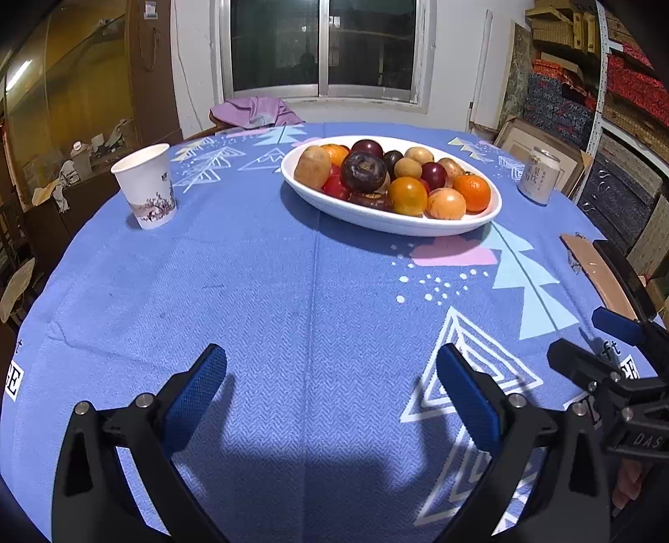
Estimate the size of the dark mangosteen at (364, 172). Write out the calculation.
Actual span ≈ 4.1 cm
Edge pixels: (340, 168), (386, 176)
Apparent span = √((386 − 340)² + (176 − 168)²) = 47 px
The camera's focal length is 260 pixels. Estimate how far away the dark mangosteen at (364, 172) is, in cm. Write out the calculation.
Distance from the camera = focal length × actual span ÷ apparent span = 260 × 4.1 ÷ 47 = 22.7 cm
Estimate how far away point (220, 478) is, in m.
0.088
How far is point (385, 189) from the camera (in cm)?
24.5
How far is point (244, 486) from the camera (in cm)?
8.8
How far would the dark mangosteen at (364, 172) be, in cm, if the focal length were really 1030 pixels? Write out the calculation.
Distance from the camera = focal length × actual span ÷ apparent span = 1030 × 4.1 ÷ 47 = 89.9 cm
